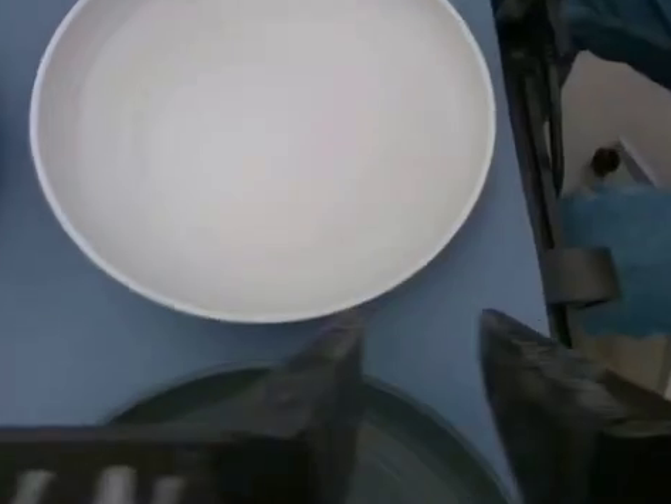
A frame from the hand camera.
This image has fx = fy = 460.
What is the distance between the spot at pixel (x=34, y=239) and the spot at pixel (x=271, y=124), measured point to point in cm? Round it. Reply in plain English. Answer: The distance is about 11 cm.
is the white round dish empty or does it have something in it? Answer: The white dish looks empty.
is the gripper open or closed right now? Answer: Open
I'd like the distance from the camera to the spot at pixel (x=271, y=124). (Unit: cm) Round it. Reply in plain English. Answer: The camera is 22 cm from the spot at pixel (x=271, y=124).
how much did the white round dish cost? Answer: Can't tell the price of the white dish from a photo.
